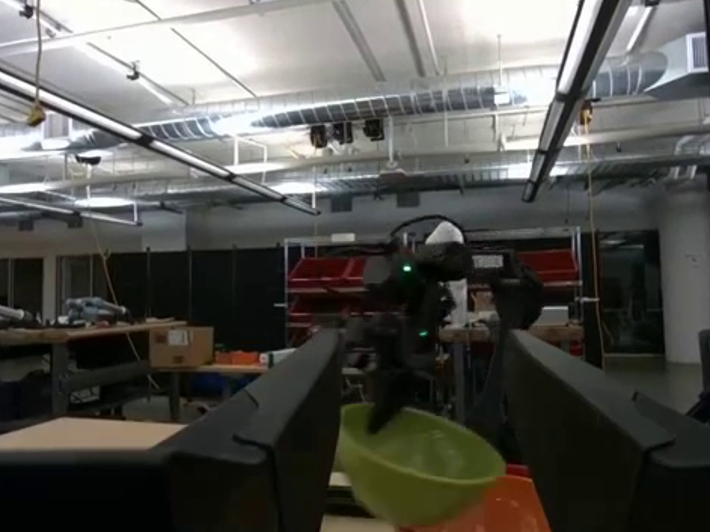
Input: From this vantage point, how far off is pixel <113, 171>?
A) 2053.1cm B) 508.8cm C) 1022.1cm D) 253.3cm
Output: B) 508.8cm
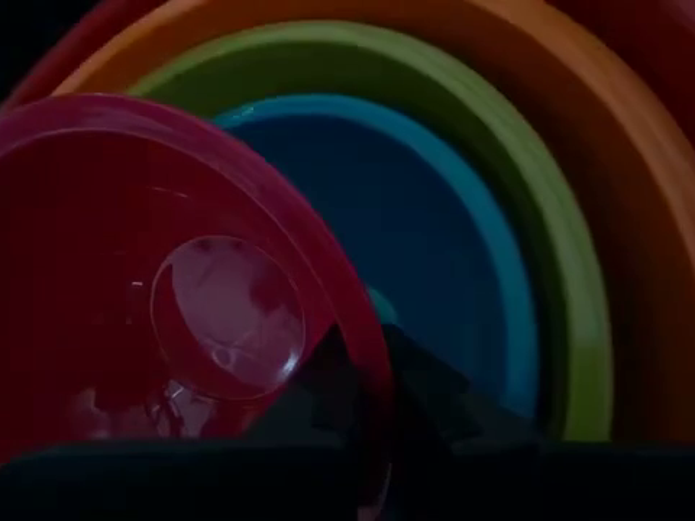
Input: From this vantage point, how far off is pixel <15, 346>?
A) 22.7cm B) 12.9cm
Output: B) 12.9cm
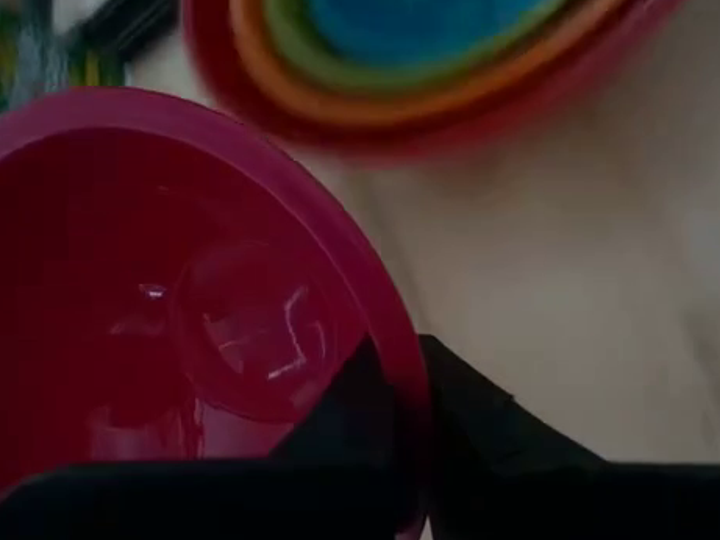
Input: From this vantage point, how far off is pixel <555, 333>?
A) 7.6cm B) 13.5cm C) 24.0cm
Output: C) 24.0cm
